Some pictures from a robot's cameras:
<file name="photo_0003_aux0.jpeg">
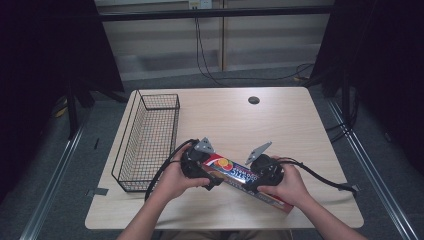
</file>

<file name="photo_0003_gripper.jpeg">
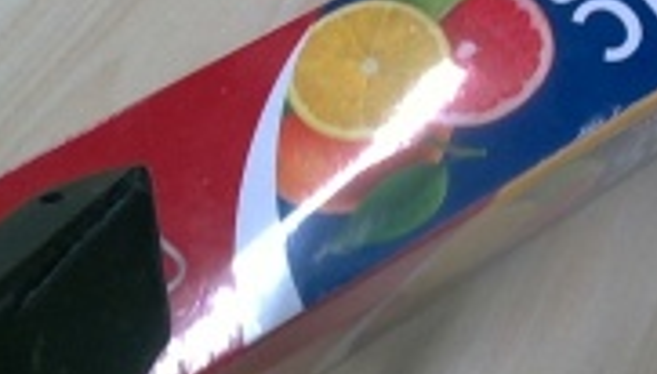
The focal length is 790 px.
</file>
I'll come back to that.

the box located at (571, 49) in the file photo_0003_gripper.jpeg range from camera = 14.2 centimetres
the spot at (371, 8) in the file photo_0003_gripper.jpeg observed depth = 14.9 centimetres
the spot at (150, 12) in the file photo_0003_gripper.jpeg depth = 21.7 centimetres
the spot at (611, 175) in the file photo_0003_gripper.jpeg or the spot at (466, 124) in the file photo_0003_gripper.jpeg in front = The spot at (466, 124) in the file photo_0003_gripper.jpeg
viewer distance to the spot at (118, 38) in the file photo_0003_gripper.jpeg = 21.5 centimetres
